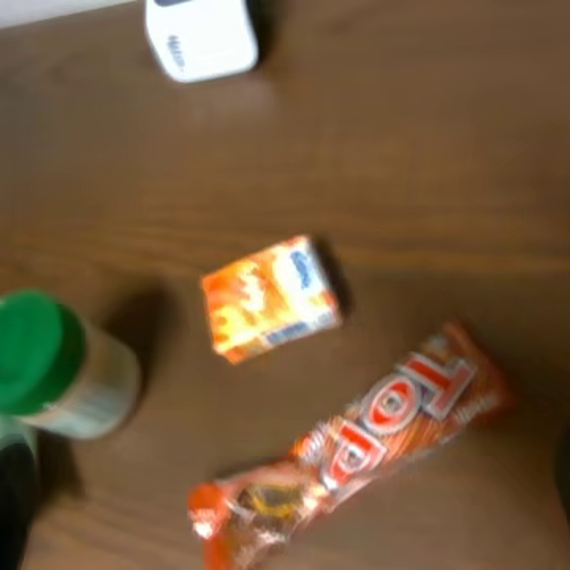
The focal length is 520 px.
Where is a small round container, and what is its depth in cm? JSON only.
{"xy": [46, 371], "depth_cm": 25.1}
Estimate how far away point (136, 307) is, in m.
0.358
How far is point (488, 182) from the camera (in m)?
0.323
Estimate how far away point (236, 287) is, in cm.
30.3
